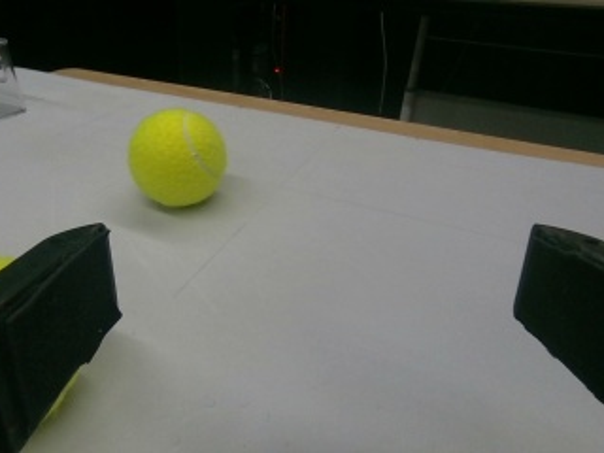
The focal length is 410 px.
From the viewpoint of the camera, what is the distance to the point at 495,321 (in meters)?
0.21

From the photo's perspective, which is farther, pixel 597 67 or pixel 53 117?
pixel 597 67

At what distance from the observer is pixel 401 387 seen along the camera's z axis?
178 mm

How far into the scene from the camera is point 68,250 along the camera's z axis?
76mm

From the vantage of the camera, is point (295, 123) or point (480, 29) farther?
point (480, 29)

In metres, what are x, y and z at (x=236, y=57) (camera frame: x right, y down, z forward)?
(-0.255, -0.659, 1.585)

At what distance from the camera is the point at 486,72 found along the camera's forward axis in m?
1.41

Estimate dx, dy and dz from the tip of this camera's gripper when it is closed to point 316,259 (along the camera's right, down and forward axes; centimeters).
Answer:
(0.5, 1.1, 13.3)

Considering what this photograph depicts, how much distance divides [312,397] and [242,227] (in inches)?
5.07

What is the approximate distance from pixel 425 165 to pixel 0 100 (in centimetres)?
42.7

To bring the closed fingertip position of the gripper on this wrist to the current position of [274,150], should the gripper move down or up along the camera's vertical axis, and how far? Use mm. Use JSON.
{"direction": "up", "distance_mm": 78}

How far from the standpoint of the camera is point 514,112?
141.6 cm

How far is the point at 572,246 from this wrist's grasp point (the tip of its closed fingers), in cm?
5.9

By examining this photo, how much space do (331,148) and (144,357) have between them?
25.7cm

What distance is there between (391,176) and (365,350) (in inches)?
7.09

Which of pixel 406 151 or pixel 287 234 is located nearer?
pixel 287 234

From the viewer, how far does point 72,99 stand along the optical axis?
0.47 meters

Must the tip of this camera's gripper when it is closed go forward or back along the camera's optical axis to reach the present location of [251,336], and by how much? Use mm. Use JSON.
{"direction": "forward", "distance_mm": 83}

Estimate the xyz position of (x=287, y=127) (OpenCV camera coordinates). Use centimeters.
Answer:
(-1.5, -10.1, 41.7)

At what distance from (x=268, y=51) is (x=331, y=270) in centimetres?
177.5

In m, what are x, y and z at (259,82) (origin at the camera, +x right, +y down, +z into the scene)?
(-0.194, -0.653, 1.844)

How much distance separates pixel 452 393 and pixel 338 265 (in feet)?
0.30

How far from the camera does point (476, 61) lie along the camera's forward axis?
140.8 cm

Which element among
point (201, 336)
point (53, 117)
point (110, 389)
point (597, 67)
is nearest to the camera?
point (110, 389)

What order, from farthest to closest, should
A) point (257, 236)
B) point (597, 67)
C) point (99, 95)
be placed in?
point (597, 67)
point (99, 95)
point (257, 236)

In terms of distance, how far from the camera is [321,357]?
0.618ft

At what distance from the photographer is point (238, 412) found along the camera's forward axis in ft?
0.54
